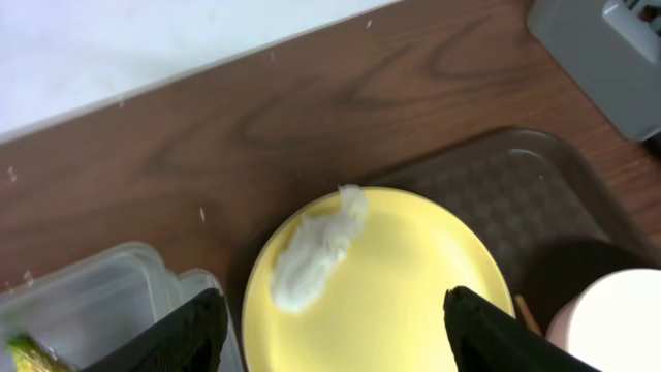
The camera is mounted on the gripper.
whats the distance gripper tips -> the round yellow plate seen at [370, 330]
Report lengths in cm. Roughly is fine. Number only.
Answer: 17
